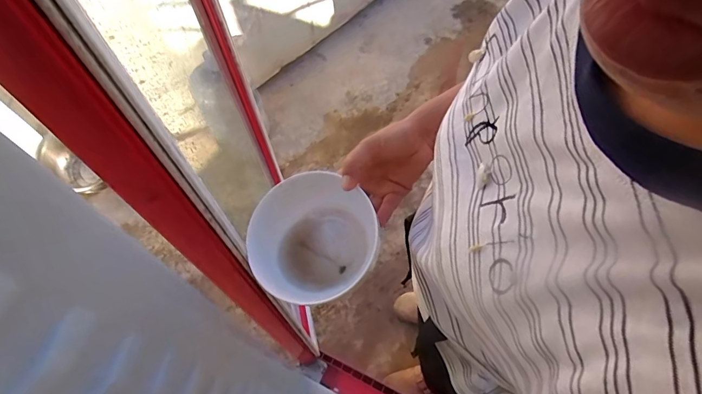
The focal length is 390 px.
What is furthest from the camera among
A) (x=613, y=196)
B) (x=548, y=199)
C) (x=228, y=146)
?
(x=228, y=146)

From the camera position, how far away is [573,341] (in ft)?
0.568

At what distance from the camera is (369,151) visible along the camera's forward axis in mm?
419

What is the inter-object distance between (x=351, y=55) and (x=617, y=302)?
204.2 cm

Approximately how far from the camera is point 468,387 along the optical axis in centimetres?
43.9

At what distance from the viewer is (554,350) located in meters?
0.186

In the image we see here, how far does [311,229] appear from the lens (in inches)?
18.89

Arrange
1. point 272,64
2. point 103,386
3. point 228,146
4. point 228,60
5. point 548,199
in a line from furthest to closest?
1. point 272,64
2. point 228,146
3. point 228,60
4. point 103,386
5. point 548,199

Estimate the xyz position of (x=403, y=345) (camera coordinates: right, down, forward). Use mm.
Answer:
(174, 496, 1314)

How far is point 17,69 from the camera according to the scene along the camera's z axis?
0.609 feet

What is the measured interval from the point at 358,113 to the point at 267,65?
473mm

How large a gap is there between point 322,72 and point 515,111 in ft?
5.998

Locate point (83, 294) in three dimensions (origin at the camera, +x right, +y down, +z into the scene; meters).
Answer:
(-0.163, 0.059, 0.240)

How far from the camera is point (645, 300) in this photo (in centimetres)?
14.9

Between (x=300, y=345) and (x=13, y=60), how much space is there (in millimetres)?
886

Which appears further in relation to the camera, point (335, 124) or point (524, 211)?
point (335, 124)

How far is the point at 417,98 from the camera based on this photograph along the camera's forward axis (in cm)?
187.7

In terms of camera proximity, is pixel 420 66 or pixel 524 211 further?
pixel 420 66

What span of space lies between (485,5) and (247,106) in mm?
1735

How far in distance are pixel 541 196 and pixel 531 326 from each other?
0.069 metres

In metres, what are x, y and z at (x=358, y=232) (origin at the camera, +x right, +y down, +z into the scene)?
(0.009, 0.042, 0.467)

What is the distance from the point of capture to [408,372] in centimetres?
123.1

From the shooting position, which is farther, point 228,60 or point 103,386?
point 228,60
